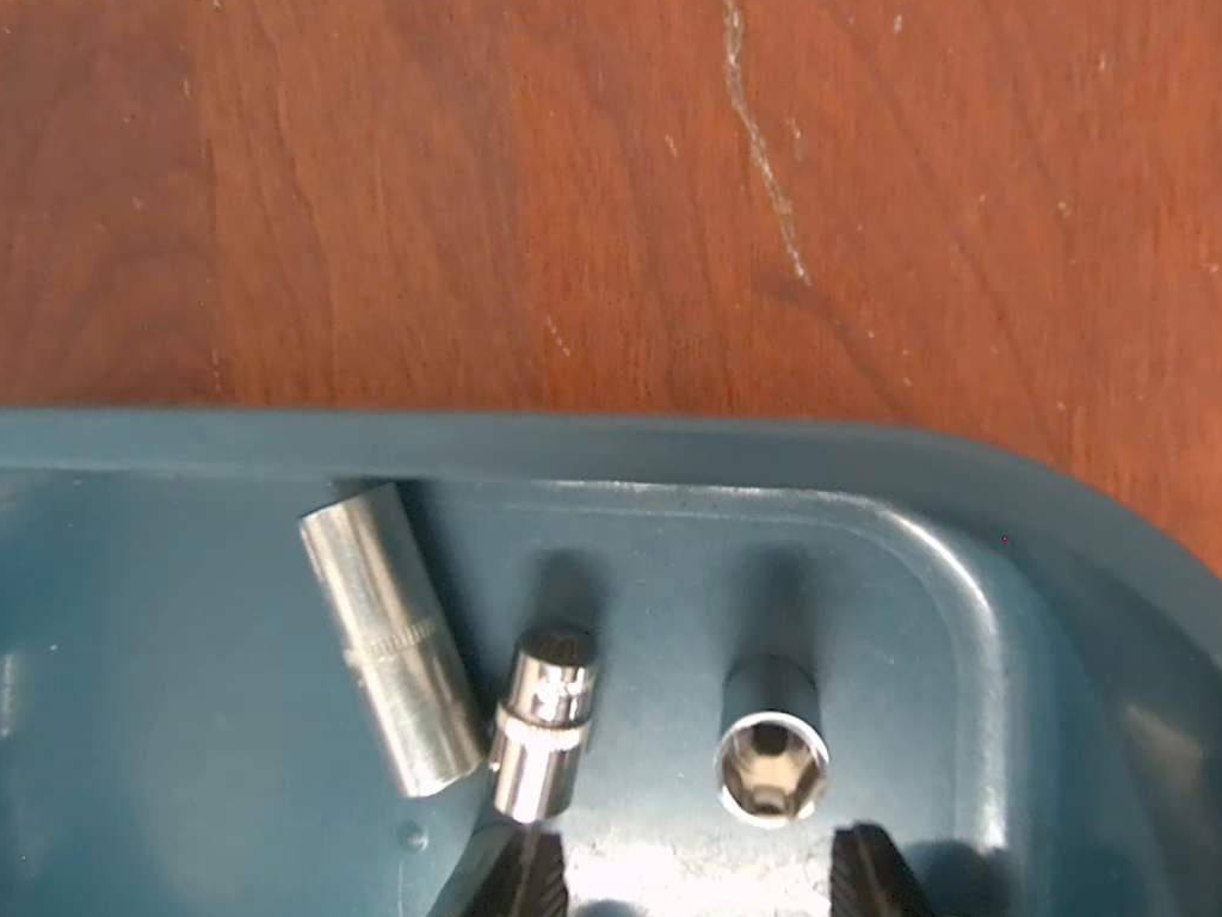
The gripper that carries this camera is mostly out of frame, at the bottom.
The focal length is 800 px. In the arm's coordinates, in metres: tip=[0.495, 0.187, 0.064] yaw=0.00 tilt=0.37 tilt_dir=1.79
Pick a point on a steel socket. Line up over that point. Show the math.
Steel socket: at (769, 750)
Where the gripper would land: (735, 731)
Error right in the image ≈ 0.005 m
Error up in the image ≈ -0.002 m
Image right, in the arm's axes = (cos(yaw), sin(yaw)) = (cos(0.00), sin(0.00)) = (1.000, 0.000)
Image up, in the arm's axes = (-sin(yaw), cos(yaw)) = (0.000, 1.000)
Move = error right × image right + error up × image up = 0.005 × (1.000, 0.000) + (-0.002) × (0.000, 1.000) = (0.005, -0.002) m
Goal = tip + move = (0.495, 0.187) + (0.005, -0.002) = (0.500, 0.185) m
Distance to move = √(0.005² + (-0.002)²) = 0.005 m
Lined up before moving (within 0.02 m)? 0.005 < 0.02, so yes
